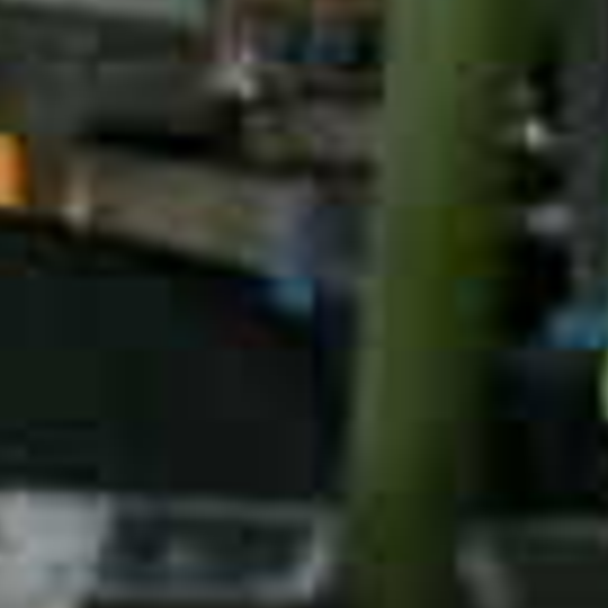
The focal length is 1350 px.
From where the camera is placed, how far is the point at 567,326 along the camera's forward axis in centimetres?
115.2

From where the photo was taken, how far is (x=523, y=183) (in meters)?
1.927

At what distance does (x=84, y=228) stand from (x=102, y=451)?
0.184m

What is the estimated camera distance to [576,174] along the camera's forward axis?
1.245 metres

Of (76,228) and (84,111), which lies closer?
(76,228)

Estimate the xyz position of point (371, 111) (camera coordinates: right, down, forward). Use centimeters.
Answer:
(7.7, -21.9, 157.9)

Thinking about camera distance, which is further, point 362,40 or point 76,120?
point 76,120

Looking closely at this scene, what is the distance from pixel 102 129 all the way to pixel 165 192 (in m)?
0.132

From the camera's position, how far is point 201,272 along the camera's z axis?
1073 millimetres

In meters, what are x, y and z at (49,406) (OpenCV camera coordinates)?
(-0.192, 0.078, 1.019)

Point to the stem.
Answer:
(415,406)

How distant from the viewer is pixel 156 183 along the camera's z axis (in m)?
2.131

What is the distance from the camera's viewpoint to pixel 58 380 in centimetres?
102.6

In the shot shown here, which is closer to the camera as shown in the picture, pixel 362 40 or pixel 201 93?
pixel 362 40

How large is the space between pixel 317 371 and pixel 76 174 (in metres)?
1.170

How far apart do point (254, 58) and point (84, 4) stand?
0.866 feet

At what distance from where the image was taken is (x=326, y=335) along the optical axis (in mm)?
1077

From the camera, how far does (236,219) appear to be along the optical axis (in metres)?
2.157
